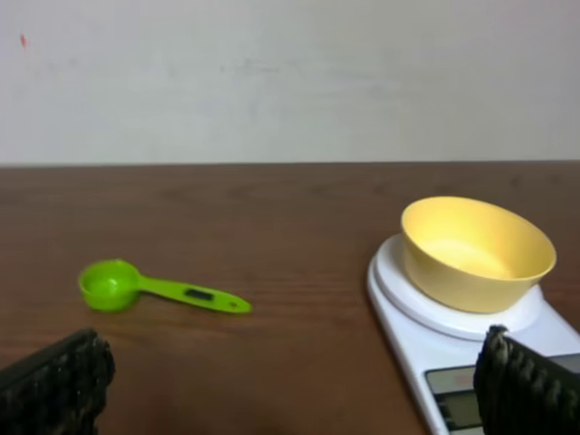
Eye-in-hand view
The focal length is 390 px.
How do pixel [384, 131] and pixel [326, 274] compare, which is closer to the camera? pixel [326, 274]
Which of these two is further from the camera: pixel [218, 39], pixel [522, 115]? pixel [522, 115]
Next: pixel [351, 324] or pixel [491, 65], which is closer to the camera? pixel [351, 324]
